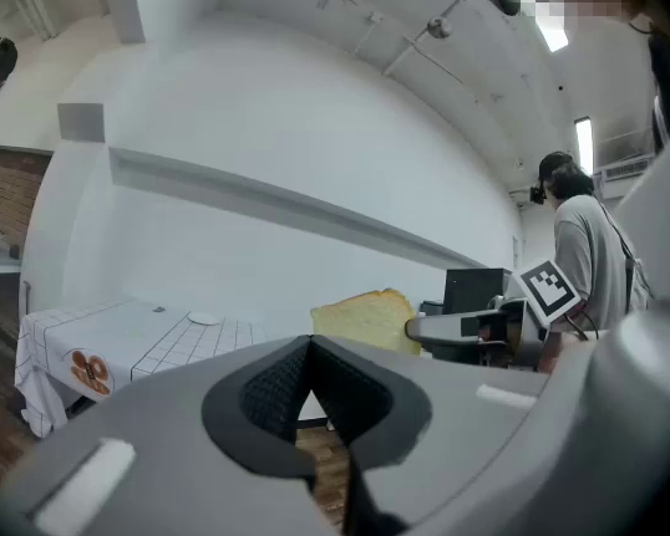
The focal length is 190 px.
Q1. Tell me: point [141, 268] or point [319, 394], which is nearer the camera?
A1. Point [319, 394].

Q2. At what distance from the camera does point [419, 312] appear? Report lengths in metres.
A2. 1.389 m.

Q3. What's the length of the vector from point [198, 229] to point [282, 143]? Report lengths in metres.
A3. 0.574 m.

